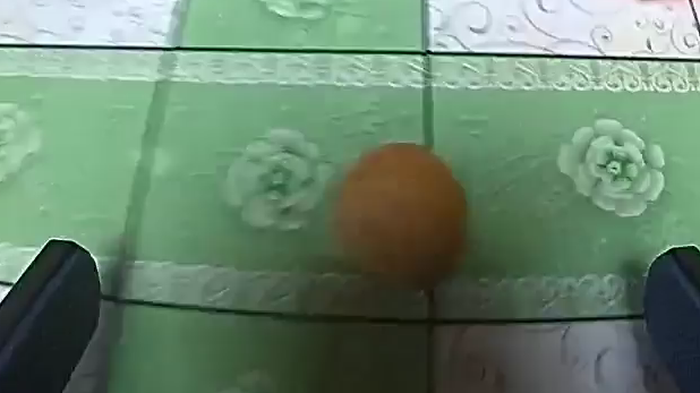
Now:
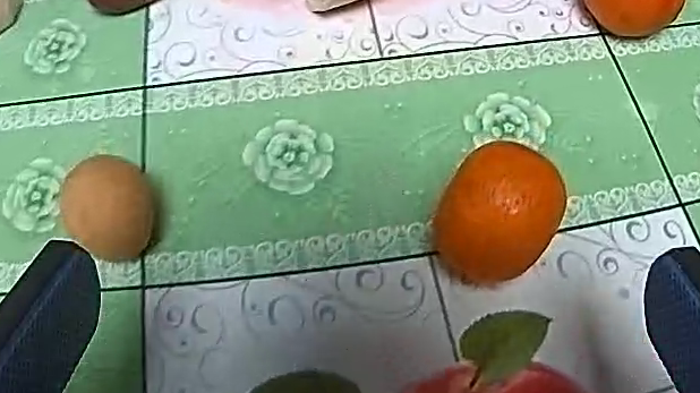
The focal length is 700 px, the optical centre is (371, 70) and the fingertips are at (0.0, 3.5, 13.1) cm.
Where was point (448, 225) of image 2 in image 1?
out of view
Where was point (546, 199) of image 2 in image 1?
out of view
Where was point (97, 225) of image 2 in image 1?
[386, 237]
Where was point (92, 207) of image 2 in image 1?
[383, 212]
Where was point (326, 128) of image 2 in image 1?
[654, 137]
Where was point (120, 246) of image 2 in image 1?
[413, 266]
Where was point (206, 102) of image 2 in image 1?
[508, 83]
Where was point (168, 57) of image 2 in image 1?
[455, 19]
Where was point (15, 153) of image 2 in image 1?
[244, 116]
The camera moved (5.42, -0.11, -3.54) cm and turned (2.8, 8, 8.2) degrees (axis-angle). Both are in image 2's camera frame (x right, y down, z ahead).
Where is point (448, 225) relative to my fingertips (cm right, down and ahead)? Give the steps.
In image 1: out of view, so can't triangulate
Estimated depth ≈ 14.2 cm
Right of the camera = (x - centre x) · depth / focal length = (448 - 371) · 14.2 / 700 = 1.6 cm
Down from the camera = (y - centre y) · depth / focal length = (225 - 70) · 14.2 / 700 = 3.1 cm
From the fingertips = (right, down, depth) - fingertips = (1.6, 3.1, 14.2) - (0.0, 3.5, 13.1) = (1.6, -0.4, 1.1) cm
Would the fingertips close on that exact spot? maybe
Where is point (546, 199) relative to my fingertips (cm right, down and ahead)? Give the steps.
In image 1: out of view, so can't triangulate
Estimated depth ≈ 13.9 cm
Right of the camera ≈ 3.6 cm
Down from the camera ≈ 2.7 cm
From the fingertips = (right, down, depth) - fingertips = (3.6, 2.7, 13.9) - (0.0, 3.5, 13.1) = (3.6, -0.8, 0.8) cm
Would the fingertips close on that exact spot? maybe
